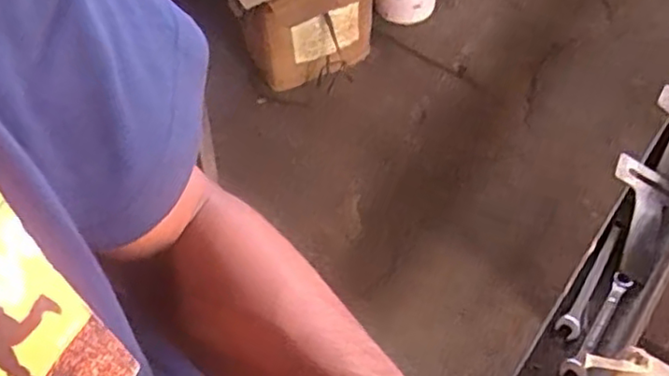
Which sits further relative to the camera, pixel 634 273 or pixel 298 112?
pixel 298 112

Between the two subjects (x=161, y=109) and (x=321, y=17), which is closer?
(x=161, y=109)

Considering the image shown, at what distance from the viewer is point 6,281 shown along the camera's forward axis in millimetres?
219

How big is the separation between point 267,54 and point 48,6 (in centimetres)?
152.7

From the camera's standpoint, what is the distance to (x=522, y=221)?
5.020 feet

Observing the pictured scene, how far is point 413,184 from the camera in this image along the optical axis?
168.2 centimetres

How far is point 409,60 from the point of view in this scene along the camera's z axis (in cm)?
197.6

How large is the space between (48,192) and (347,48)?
1.62 meters

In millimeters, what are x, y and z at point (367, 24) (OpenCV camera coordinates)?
(94, -462, 1829)

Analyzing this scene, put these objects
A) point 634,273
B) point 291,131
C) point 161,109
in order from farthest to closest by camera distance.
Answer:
point 291,131 → point 634,273 → point 161,109

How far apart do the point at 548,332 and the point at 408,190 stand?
3.672 ft

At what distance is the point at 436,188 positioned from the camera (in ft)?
5.42

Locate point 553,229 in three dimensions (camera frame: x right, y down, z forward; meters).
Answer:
(0.508, 0.096, 1.496)

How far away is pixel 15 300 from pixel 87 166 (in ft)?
0.20

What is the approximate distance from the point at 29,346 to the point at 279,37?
58.73 inches

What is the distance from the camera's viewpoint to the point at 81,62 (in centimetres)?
24.8

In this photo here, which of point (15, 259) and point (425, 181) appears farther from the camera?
point (425, 181)

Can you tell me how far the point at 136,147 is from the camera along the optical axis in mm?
279

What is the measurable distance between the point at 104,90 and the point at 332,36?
1510mm

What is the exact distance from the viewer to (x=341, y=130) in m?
1.80

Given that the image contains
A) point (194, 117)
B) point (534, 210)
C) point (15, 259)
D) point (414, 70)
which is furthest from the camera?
point (414, 70)

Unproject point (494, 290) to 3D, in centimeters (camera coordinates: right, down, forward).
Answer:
(37.6, 24.0, 150.9)
